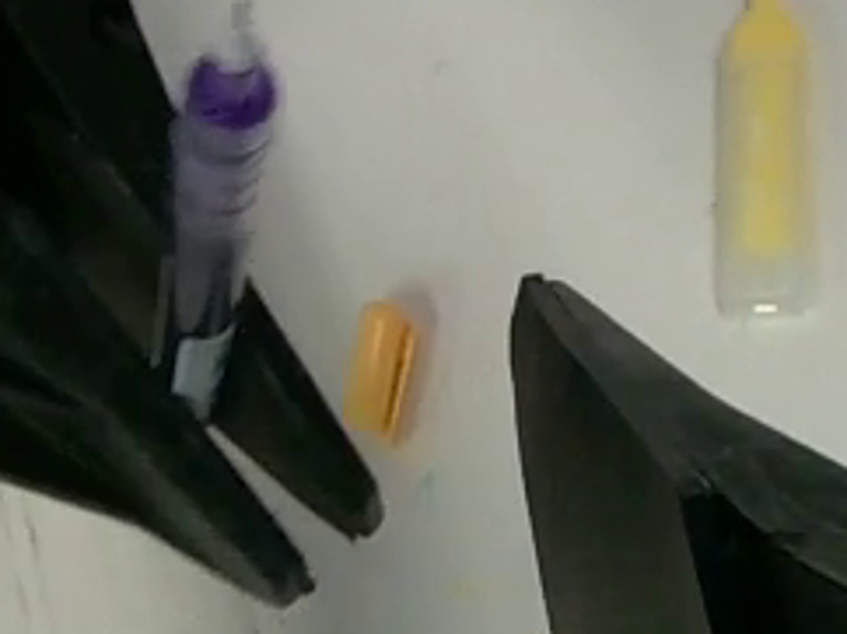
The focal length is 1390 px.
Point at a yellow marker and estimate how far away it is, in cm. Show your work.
Pixel: (764, 190)
Edge pixels: (719, 143), (810, 143)
Apparent span = 810 - 719 = 91 px
Actual span ≈ 2.5 cm
Depth = focal length * actual span / apparent span = 1390 * 2.5 / 91 = 38.2 cm
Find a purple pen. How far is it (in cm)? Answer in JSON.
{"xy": [222, 138], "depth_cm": 13.7}
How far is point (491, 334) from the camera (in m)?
0.427
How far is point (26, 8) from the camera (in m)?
0.189
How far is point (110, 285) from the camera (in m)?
0.200
